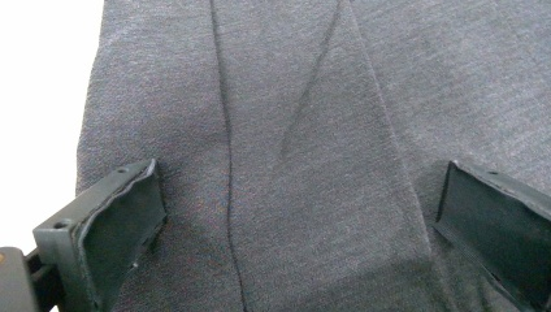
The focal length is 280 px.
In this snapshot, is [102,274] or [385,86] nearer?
[102,274]

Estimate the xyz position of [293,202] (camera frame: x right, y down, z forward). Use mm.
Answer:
(6, 16, 95)

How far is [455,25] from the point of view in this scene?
123 mm

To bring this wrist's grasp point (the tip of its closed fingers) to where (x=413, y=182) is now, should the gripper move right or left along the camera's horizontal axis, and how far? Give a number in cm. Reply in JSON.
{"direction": "right", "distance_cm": 3.7}

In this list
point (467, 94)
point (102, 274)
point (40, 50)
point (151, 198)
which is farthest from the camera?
point (40, 50)

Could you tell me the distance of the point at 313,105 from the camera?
0.107m

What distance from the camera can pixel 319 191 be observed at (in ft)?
0.315

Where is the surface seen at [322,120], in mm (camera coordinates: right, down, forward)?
(18, -13, 105)

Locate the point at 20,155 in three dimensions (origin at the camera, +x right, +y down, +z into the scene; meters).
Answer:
(-0.109, 0.000, 0.119)

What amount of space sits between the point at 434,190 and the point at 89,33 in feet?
0.517

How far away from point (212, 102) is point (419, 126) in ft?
0.252

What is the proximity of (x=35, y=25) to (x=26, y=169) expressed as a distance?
76 millimetres

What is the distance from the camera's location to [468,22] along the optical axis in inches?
4.88

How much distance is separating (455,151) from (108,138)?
4.79 inches

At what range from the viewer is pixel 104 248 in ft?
0.211

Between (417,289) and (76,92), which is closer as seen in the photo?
(417,289)

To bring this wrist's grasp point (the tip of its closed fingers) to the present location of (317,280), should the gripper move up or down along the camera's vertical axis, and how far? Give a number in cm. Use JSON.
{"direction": "down", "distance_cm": 3.2}

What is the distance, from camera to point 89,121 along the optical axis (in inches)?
3.89

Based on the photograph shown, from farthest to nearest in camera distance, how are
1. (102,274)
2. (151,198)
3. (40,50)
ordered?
(40,50) → (151,198) → (102,274)

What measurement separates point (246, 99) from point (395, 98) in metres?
0.058

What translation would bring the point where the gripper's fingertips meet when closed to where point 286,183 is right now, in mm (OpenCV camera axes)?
(-6, 3, -16)

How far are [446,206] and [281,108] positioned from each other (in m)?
0.065

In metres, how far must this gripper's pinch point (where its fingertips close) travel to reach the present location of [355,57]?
0.052

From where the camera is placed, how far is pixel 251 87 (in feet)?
0.363

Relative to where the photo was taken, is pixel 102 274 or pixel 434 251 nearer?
pixel 102 274

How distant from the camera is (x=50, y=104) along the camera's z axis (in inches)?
5.00

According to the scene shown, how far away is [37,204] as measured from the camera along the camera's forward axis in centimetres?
11.3
